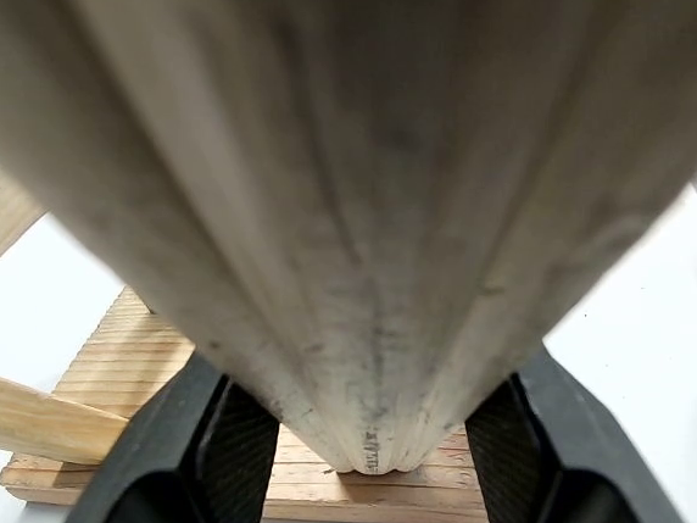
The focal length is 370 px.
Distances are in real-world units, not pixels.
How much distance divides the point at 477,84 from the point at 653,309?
266 mm

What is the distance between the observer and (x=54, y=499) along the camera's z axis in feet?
0.55

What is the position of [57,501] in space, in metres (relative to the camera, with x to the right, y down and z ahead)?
(-0.136, 0.113, 0.170)

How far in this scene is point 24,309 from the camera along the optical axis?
30.3cm

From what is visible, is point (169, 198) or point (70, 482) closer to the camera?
point (169, 198)

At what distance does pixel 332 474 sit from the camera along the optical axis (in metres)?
0.15

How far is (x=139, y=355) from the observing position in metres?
0.20

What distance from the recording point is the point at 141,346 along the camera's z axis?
0.20 m

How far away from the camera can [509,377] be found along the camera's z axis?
0.206 ft

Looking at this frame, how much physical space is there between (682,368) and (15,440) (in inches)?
11.98

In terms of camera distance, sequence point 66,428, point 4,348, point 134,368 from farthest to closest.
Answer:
point 4,348, point 134,368, point 66,428

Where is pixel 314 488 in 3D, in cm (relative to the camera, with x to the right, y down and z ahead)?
(-1.3, 9.1, 14.5)

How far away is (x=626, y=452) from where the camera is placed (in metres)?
0.05

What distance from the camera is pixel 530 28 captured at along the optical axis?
28mm

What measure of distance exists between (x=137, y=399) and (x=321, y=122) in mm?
194

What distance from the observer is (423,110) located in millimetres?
31

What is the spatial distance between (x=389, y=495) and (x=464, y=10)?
14.6cm

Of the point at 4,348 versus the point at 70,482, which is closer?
the point at 70,482

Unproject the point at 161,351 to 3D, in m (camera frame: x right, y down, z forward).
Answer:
(-0.098, 0.048, 0.196)

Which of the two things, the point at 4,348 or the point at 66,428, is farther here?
the point at 4,348

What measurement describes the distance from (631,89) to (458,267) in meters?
0.02

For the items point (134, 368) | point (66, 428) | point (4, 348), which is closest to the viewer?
point (66, 428)
